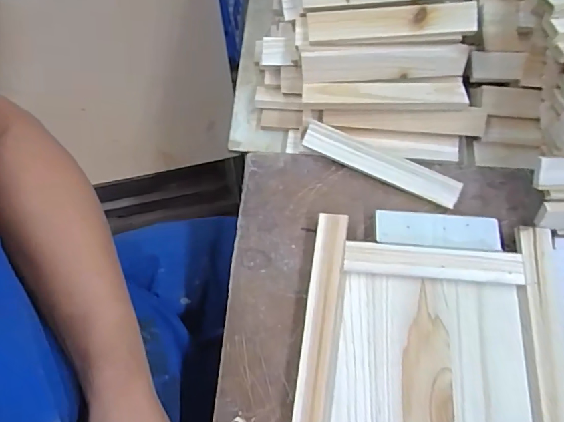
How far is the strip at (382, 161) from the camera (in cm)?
41.9
